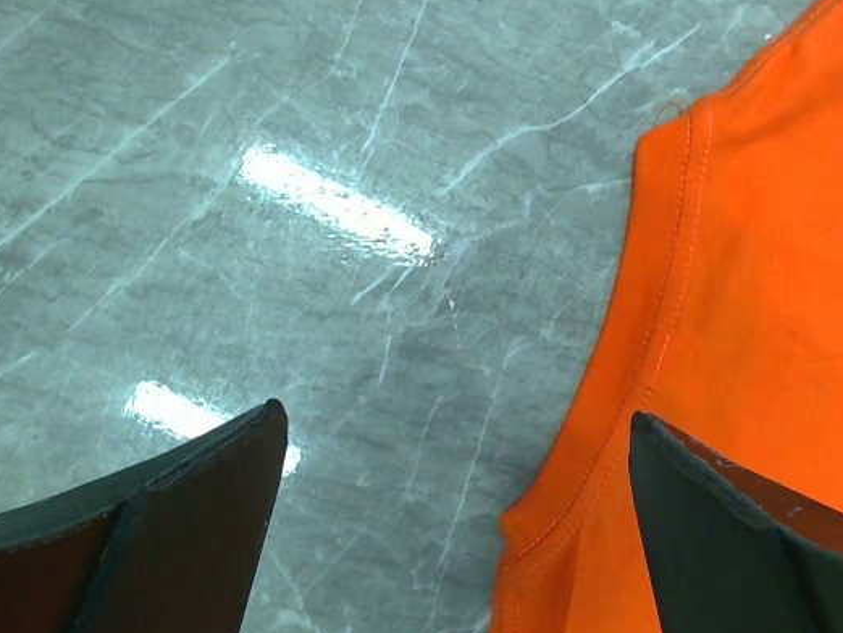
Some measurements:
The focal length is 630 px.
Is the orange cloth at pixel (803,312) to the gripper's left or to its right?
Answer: Right.
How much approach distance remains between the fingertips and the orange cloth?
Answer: 10.9 centimetres.
